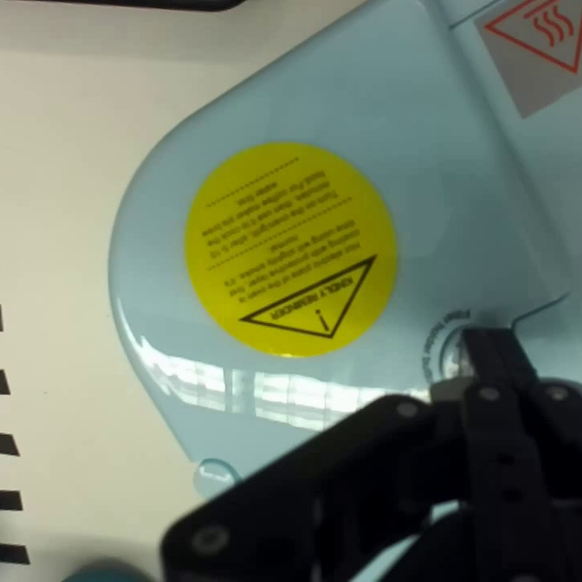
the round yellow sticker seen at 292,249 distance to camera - 18 centimetres
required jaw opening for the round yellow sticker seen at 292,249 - 7 centimetres
